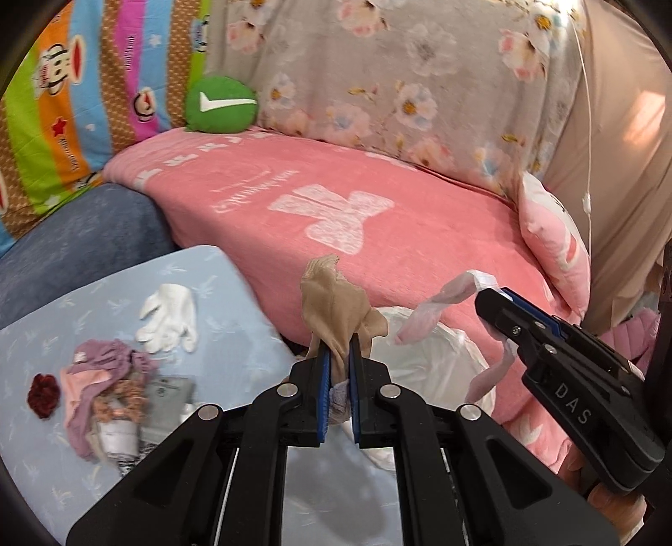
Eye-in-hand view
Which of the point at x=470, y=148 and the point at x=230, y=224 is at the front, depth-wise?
the point at x=230, y=224
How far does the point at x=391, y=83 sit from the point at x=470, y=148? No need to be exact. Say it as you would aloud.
three hundred sixty millimetres
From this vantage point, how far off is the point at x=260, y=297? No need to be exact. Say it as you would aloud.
five hundred twenty-four millimetres
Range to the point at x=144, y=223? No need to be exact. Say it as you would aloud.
five hundred sixty-three millimetres
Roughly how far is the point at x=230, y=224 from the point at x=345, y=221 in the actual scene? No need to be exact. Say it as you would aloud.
two hundred thirty-one millimetres
